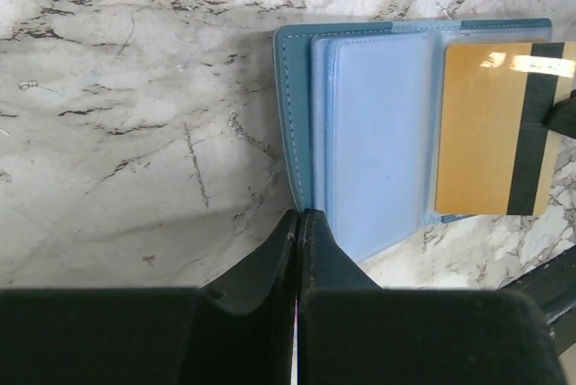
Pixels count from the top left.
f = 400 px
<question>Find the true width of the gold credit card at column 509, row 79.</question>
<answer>2.0 inches</answer>
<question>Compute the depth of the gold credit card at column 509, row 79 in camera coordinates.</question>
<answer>6.8 inches</answer>
